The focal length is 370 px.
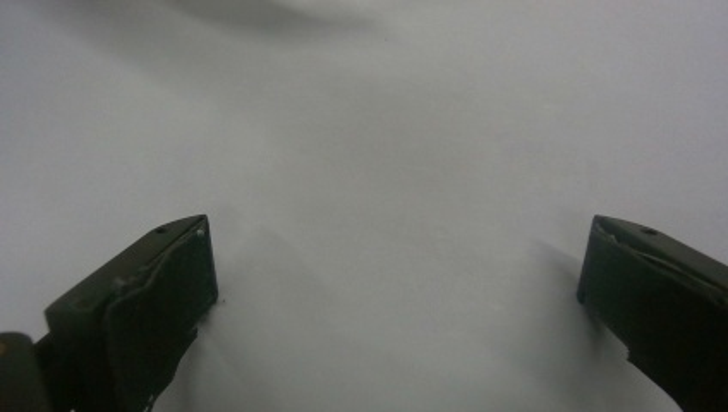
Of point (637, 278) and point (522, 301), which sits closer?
point (637, 278)

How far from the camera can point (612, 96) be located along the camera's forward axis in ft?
0.43

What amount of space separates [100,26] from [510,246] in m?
0.17

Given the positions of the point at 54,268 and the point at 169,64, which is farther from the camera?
the point at 169,64

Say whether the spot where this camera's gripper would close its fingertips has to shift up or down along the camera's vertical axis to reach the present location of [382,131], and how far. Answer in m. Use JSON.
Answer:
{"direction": "up", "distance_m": 0.031}

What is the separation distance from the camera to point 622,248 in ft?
0.24

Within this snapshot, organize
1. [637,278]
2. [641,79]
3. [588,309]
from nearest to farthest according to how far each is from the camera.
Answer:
1. [637,278]
2. [588,309]
3. [641,79]

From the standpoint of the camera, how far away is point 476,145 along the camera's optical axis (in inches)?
4.82

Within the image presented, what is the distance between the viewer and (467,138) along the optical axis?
12.4cm

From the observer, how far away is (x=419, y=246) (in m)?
0.11

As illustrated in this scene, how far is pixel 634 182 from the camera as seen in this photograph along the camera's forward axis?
0.12m

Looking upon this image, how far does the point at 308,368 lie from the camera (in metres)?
0.09

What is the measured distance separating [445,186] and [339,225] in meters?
0.04

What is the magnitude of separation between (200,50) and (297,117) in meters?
0.05

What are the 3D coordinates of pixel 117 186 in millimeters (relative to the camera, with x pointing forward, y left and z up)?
(115, 76, 6)

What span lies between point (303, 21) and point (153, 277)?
118 mm

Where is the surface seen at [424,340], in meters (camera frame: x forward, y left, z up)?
(0.097, -0.016, -0.035)

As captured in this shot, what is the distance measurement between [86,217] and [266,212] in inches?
2.12

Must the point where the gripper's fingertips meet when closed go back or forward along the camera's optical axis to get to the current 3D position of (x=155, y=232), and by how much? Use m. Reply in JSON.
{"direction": "back", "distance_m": 0.034}

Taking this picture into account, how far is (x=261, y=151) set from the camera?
12.1 cm

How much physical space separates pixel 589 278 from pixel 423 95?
7.9 cm

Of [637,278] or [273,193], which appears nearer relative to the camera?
[637,278]

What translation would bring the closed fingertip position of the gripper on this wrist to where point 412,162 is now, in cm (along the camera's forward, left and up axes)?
(0.7, -0.7, 2.0)

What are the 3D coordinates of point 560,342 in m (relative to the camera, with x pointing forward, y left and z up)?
(0.097, -0.051, -0.036)

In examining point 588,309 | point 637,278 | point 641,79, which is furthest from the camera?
point 641,79

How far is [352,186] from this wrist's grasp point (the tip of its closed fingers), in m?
0.02

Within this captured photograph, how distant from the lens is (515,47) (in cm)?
14.2
